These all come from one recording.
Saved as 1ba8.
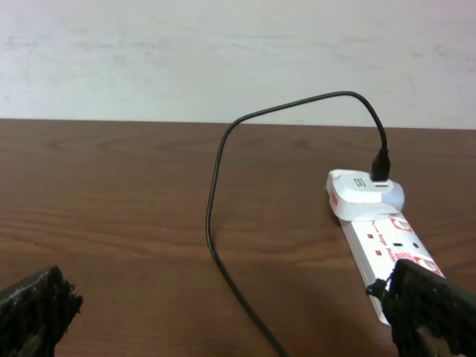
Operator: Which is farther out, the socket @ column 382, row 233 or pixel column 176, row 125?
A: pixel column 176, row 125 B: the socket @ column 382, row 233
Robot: A
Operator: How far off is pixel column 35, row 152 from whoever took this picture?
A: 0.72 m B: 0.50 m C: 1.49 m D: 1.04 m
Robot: B
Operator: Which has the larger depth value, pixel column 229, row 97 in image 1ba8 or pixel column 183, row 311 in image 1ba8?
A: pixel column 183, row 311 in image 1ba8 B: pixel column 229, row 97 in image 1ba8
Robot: B
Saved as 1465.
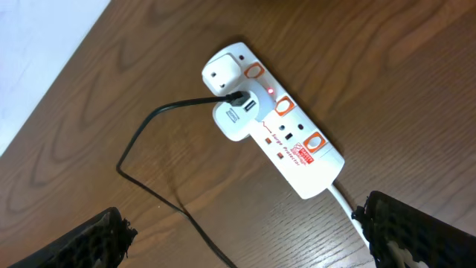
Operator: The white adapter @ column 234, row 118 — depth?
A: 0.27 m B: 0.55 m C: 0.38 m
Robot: A
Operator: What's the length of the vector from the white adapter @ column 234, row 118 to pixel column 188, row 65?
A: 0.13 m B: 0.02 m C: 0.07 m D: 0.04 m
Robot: A
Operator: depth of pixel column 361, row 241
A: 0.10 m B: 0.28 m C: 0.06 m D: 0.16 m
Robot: B
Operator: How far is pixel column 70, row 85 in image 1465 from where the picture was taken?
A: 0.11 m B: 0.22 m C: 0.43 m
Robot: C
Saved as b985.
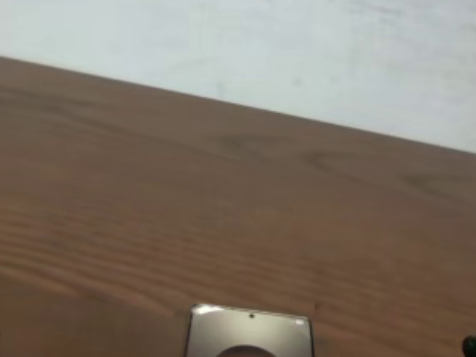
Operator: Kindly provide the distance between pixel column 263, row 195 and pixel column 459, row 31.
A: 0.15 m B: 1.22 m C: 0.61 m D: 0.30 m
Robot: D
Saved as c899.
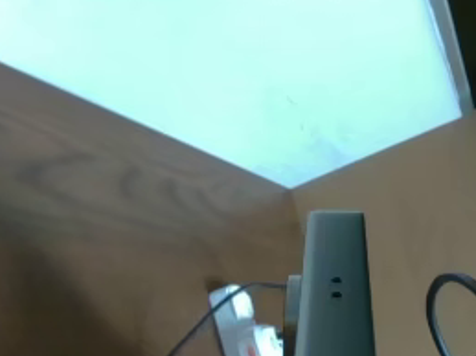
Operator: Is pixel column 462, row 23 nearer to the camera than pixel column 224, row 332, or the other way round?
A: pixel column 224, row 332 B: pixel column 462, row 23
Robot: A
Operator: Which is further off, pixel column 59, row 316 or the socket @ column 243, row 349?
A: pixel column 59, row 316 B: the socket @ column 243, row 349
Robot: B
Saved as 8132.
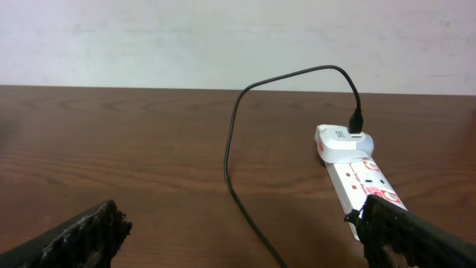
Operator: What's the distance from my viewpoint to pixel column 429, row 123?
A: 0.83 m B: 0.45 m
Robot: B
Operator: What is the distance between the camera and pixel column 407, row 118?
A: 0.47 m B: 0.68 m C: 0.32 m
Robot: A
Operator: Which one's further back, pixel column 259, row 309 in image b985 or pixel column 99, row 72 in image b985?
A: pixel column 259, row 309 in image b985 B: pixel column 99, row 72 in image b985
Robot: B
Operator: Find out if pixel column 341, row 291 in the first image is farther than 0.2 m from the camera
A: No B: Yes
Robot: B
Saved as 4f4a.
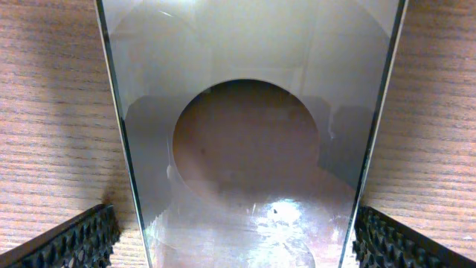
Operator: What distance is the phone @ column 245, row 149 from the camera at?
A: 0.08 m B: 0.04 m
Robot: A
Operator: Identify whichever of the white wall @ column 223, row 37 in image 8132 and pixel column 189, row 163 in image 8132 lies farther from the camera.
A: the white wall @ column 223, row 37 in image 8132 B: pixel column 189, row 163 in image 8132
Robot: A
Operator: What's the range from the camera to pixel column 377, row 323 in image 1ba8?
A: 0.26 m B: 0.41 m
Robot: A
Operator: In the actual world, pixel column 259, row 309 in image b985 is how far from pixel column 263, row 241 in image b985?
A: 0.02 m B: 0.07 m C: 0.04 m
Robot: B
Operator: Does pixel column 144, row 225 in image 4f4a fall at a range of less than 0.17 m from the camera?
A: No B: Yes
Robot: B
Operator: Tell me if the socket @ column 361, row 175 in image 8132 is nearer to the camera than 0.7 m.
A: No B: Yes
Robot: B
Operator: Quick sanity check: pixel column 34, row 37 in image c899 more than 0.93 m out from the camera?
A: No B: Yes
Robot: A
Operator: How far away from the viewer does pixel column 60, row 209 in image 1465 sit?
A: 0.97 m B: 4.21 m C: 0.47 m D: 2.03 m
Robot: C
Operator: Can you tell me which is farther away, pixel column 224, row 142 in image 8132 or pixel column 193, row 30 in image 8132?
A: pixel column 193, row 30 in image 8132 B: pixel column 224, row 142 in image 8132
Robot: A
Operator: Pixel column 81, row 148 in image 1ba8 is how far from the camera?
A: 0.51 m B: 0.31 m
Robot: A
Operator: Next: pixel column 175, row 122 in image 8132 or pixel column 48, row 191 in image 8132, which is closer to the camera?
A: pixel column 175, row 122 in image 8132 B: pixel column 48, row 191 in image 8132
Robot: B
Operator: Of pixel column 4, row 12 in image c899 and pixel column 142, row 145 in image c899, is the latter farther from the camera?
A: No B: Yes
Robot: B
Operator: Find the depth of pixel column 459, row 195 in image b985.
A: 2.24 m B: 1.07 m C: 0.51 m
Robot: C
